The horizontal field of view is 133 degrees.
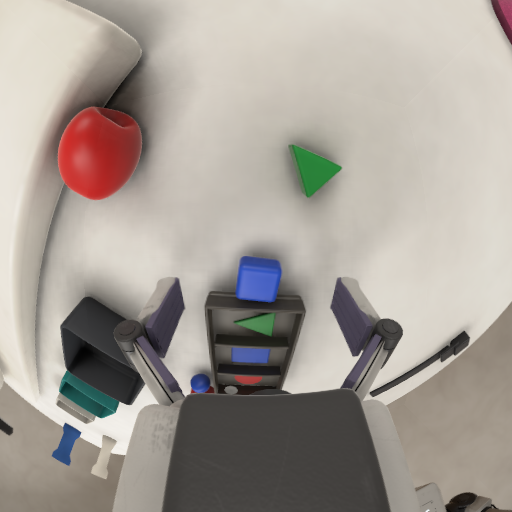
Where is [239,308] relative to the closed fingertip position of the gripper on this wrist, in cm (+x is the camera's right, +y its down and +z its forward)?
(-1.2, 1.2, 0.9)

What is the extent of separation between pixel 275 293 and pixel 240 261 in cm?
3.1

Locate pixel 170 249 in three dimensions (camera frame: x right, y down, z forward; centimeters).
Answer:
(-5.9, -0.4, 14.4)

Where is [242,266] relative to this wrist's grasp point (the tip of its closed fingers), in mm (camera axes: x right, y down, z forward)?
(-10, -17, 0)

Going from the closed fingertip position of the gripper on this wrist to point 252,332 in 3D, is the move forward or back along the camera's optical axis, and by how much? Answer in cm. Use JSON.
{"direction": "forward", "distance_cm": 3.8}

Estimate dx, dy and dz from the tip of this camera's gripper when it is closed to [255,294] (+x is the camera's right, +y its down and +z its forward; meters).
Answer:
(-0.002, 0.002, 0.008)

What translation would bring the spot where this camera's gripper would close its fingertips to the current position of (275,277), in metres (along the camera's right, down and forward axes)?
(0.011, -0.010, 0.002)

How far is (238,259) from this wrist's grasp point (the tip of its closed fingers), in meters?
0.029

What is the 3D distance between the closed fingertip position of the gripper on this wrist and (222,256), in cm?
3.6

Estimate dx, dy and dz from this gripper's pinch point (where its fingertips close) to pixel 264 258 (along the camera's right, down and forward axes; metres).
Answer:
(0.004, -0.022, 0.010)

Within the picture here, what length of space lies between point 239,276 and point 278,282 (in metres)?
0.025

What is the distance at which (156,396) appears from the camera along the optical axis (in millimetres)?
65

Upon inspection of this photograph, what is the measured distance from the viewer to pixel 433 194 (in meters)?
0.125

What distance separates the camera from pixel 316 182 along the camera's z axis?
110mm

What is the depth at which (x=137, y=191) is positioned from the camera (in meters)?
0.125

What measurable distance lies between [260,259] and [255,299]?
27 mm

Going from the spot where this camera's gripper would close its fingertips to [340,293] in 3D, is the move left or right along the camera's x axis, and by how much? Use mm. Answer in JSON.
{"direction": "right", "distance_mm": 48}

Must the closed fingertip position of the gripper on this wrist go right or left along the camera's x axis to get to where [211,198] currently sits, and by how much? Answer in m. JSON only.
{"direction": "left", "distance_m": 0.029}

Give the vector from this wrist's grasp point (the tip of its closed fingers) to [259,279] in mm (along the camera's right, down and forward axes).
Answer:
(1, -9, 2)

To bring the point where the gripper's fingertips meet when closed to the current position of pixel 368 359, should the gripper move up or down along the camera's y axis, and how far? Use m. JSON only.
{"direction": "down", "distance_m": 0.018}
